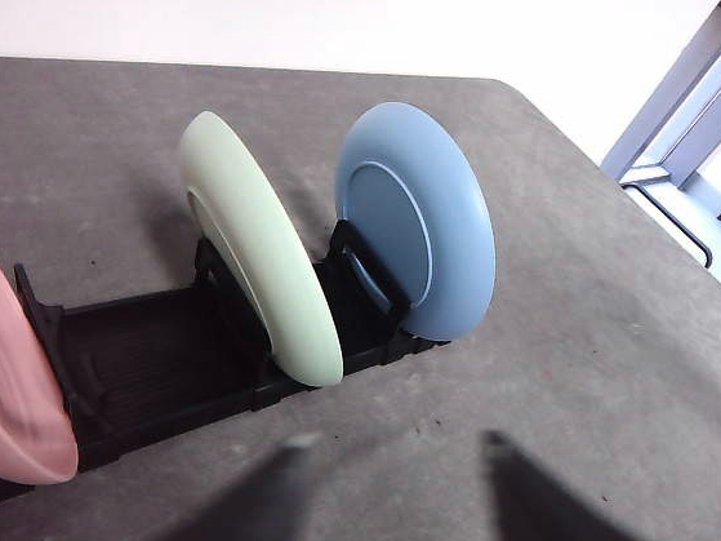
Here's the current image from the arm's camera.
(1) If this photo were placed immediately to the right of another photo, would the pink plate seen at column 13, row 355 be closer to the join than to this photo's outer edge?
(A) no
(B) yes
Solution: B
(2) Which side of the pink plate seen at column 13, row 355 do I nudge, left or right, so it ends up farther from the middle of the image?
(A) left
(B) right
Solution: B
